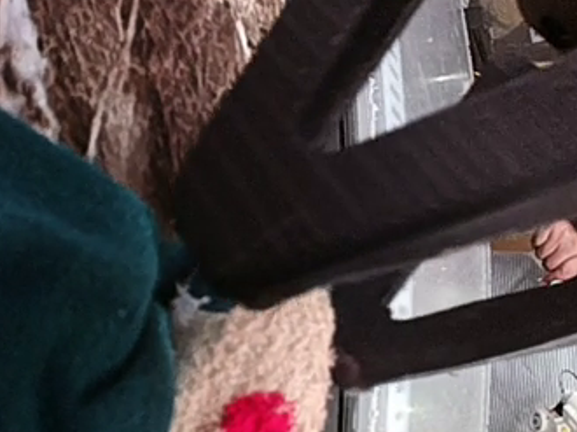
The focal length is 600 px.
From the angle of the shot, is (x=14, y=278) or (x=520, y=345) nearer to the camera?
(x=14, y=278)

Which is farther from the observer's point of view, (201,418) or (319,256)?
(201,418)

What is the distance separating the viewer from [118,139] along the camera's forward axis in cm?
9.9

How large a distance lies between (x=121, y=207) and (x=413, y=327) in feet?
0.174

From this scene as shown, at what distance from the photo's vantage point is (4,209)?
0.065m

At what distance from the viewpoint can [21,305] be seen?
65 millimetres

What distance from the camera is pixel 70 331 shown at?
0.070 metres

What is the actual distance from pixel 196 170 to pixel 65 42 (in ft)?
0.140

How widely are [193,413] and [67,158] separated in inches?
1.53

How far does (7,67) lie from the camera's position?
7.7cm

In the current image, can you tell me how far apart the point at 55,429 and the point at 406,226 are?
0.157ft

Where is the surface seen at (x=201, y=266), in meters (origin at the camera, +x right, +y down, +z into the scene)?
(-0.009, 0.005, 0.060)

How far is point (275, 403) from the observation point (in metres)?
0.085

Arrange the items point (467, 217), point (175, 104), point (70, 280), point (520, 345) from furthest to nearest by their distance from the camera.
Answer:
point (175, 104) > point (520, 345) > point (70, 280) > point (467, 217)

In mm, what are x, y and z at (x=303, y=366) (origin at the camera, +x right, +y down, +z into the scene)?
(3, 23, 89)

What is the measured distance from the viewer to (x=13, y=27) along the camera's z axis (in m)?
0.079

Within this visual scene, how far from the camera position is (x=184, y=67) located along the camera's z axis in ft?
0.393

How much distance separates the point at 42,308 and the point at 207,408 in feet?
0.090

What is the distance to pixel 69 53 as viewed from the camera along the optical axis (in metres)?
0.089

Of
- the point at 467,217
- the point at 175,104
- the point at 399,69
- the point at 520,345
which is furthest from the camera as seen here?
the point at 399,69

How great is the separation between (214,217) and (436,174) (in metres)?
0.023

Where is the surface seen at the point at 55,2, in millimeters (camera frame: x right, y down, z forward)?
(-36, -35, 87)

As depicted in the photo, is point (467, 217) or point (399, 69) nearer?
point (467, 217)
